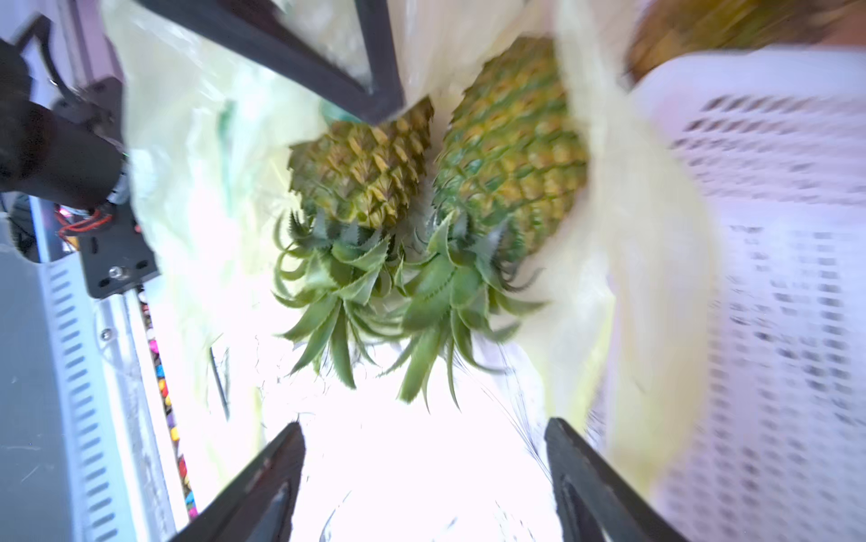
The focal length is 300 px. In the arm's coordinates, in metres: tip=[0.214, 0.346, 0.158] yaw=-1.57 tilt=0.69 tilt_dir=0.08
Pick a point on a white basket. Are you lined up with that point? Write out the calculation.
White basket: pixel (759, 117)
Going straight down, the gripper lands at: (439, 379)
Offset right in the picture ≈ 0.185 m
Offset up in the picture ≈ 0.144 m
Picture right, in the arm's axes = (cos(yaw), sin(yaw)) = (cos(-1.57), sin(-1.57)) = (0.001, -1.000)
Picture up, in the arm's axes = (-sin(yaw), cos(yaw)) = (1.000, 0.001)
Move = offset right × picture right + offset up × picture up = 0.185 × (0.001, -1.000) + 0.144 × (1.000, 0.001) = (0.144, -0.185) m
Target = tip + move = (0.214, 0.346) + (0.144, -0.185) = (0.358, 0.161) m
Distance to move = √(0.144² + (-0.185)²) = 0.234 m
Lined up (within 0.02 m)? 0.234 ≥ 0.02, so no
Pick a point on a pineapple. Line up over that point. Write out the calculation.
Pineapple: pixel (356, 170)
Going straight down, the gripper lands at: (439, 379)
Offset right in the picture ≈ -0.047 m
Offset up in the picture ≈ 0.120 m
Picture right, in the arm's axes = (cos(yaw), sin(yaw)) = (cos(-1.57), sin(-1.57)) = (0.001, -1.000)
Picture up, in the arm's axes = (-sin(yaw), cos(yaw)) = (1.000, 0.001)
Move = offset right × picture right + offset up × picture up = -0.047 × (0.001, -1.000) + 0.120 × (1.000, 0.001) = (0.120, 0.047) m
Target = tip + move = (0.214, 0.346) + (0.120, 0.047) = (0.334, 0.393) m
Distance to move = √(0.120² + 0.047²) = 0.129 m
Lined up before moving (within 0.02 m)? 0.129 ≥ 0.02, so no
